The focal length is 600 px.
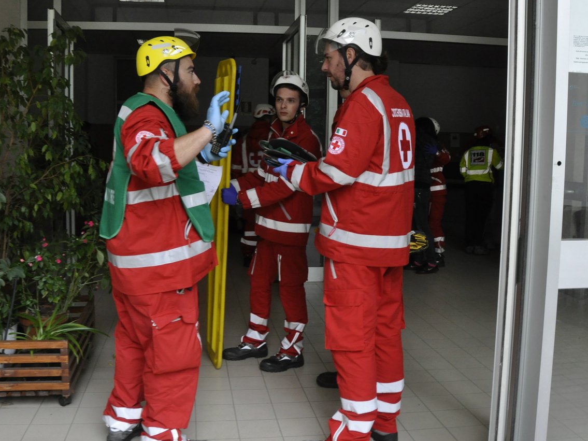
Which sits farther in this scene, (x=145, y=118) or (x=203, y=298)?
(x=203, y=298)

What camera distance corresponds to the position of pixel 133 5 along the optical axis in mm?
6324

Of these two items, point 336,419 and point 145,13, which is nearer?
point 336,419

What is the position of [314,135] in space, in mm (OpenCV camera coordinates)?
(132, -544, 3827)

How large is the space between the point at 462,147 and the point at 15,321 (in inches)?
476

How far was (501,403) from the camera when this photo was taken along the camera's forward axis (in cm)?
218

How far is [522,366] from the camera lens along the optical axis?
6.96 ft

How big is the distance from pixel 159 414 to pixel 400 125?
1.61 meters

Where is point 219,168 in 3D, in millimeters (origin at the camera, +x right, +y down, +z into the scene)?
(-332, -232, 2670)

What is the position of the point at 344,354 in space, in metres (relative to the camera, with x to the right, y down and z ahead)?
(0.21, 0.56, 2.53)

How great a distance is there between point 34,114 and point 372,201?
2.29 metres

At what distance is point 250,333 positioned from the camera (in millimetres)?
3822

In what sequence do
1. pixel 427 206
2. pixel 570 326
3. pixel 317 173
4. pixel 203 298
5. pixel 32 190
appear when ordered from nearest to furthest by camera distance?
pixel 570 326, pixel 317 173, pixel 32 190, pixel 203 298, pixel 427 206

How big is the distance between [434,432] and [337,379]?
652 mm

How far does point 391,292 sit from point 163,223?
106 cm

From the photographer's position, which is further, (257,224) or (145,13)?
(145,13)

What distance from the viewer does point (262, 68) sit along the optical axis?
41.2 feet

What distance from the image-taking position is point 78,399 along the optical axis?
3.12 metres

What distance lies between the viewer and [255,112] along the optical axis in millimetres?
6734

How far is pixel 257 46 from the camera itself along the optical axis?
11020 millimetres

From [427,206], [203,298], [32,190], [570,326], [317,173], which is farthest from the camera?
[427,206]

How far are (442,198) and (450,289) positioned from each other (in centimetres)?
152

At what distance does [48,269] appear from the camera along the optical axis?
3.35 m
